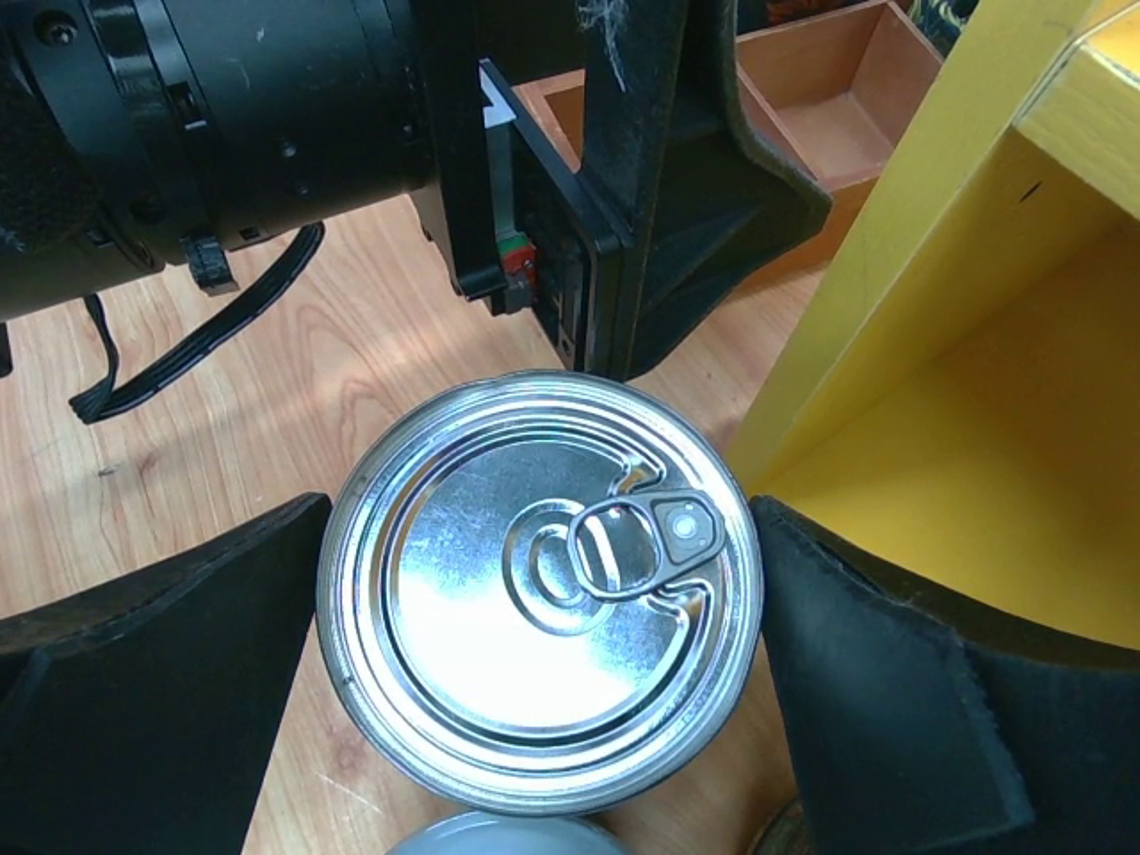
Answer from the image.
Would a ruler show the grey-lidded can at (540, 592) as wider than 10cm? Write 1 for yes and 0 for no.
0
